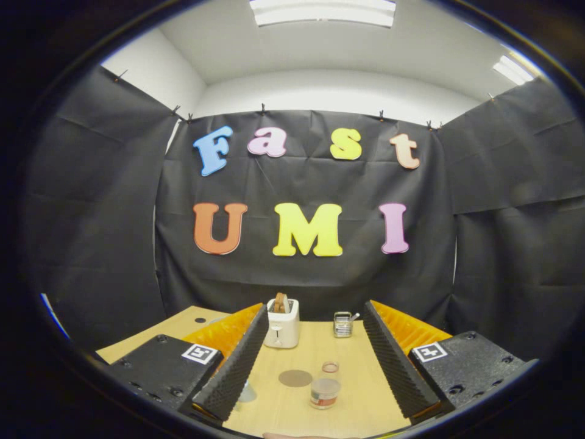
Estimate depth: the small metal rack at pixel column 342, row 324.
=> 25 inches
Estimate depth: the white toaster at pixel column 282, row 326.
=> 23 inches
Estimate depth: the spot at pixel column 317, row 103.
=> 47 inches
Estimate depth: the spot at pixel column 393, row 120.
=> 43 inches
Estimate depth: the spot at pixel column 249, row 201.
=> 41 inches
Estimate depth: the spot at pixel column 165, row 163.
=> 42 inches
